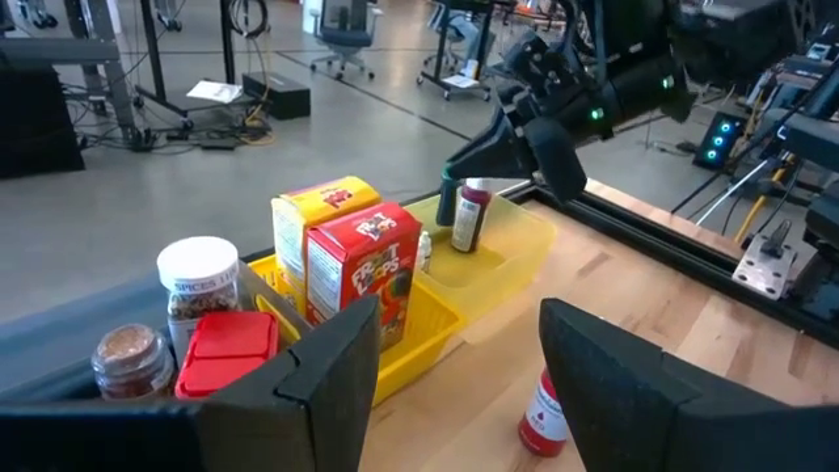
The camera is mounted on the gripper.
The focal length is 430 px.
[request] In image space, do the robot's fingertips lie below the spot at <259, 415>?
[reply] no
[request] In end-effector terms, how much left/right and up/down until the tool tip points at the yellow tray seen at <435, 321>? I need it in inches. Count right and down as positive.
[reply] 0, 5
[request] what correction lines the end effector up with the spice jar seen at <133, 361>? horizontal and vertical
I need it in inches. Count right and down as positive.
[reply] -7, 4
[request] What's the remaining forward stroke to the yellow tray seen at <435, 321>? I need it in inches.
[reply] 8
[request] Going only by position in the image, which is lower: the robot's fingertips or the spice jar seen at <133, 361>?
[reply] the spice jar seen at <133, 361>
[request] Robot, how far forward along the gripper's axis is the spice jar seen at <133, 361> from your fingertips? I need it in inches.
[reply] 4
